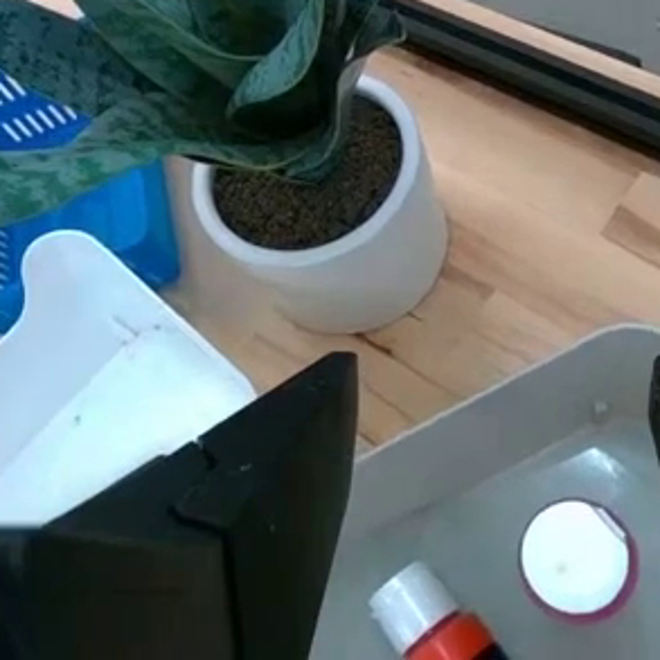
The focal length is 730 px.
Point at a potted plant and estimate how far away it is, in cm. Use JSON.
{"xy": [228, 30], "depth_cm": 22.9}
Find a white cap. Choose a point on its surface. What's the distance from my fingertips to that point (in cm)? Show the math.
Where the fingertips would meet: pixel (508, 383), depth ≈ 10.9 cm
White cap: pixel (575, 539), depth ≈ 18.7 cm
Forward = object depth - fingertip depth = 18.7 - 10.9 = 7.8 cm
Right of the fingertips ≈ 2.5 cm
Down from the fingertips ≈ 5.3 cm
Straight-line distance = sqrt(forward^2 + right^2 + down^2) = sqrt(7.8^2 + 2.5^2 + 5.3^2) = 9.8 cm
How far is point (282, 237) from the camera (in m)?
0.284
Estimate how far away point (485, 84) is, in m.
0.389
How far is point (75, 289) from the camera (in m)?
0.312
